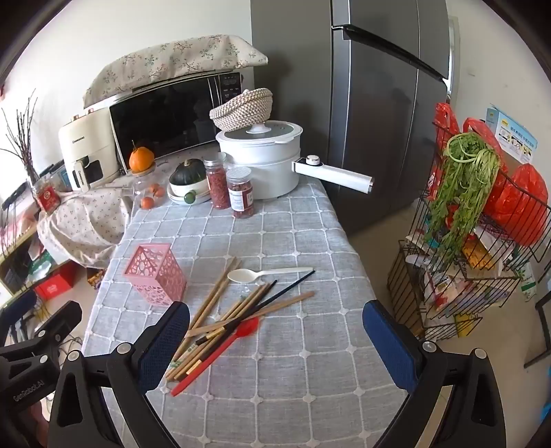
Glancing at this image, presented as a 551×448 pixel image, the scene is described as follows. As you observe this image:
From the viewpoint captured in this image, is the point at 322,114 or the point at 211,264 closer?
the point at 211,264

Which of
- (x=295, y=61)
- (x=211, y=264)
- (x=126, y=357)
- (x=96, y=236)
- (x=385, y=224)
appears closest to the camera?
(x=126, y=357)

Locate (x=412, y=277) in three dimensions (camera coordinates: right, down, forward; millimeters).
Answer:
(368, 96, 486)

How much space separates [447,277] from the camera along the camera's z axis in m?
0.34

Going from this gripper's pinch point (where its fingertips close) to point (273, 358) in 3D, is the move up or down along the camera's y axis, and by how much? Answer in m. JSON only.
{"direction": "down", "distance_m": 0.136}

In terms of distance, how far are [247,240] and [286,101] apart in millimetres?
579

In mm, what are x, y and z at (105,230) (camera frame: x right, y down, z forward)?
(-647, -44, 608)

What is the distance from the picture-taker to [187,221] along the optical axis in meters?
0.53

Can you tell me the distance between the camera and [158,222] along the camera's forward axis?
1.735 feet

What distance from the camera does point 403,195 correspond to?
3.127ft

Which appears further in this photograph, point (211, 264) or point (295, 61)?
point (295, 61)

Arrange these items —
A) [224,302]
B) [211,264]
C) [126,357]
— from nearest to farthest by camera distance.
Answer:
[126,357], [224,302], [211,264]

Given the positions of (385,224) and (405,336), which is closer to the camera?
(405,336)

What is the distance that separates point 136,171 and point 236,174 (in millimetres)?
325

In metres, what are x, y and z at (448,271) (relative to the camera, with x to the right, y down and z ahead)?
(0.353, 0.059, 0.328)

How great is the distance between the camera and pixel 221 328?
30.4cm

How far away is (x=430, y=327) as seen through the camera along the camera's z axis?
0.38 metres

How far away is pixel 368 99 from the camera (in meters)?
0.48

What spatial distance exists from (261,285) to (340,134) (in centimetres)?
47.9

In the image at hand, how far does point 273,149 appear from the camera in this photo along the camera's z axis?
464mm

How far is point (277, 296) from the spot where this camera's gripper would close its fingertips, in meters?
0.23

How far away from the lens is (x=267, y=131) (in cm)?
50.6

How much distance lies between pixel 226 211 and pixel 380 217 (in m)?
0.75

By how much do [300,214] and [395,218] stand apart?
2.427ft

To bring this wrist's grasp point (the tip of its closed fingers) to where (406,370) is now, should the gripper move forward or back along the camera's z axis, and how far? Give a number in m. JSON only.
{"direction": "back", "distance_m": 0.070}

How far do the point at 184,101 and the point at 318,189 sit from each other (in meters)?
0.52

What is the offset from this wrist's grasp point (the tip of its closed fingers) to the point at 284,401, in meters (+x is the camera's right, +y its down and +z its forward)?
(0.009, 0.179, 0.099)
